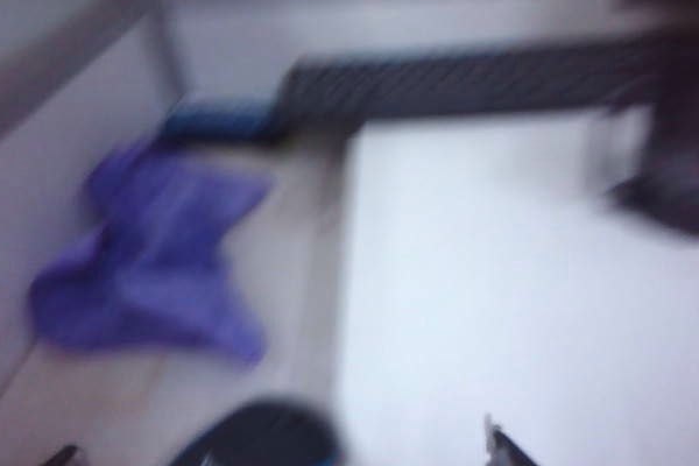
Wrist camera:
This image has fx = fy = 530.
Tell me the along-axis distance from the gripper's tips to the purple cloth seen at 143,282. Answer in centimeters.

22.6

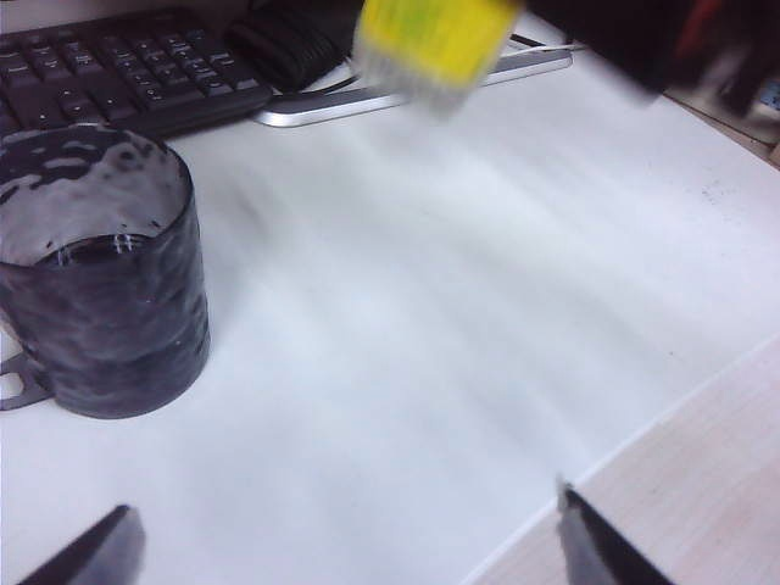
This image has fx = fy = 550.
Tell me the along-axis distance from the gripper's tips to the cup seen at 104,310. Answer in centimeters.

9.5

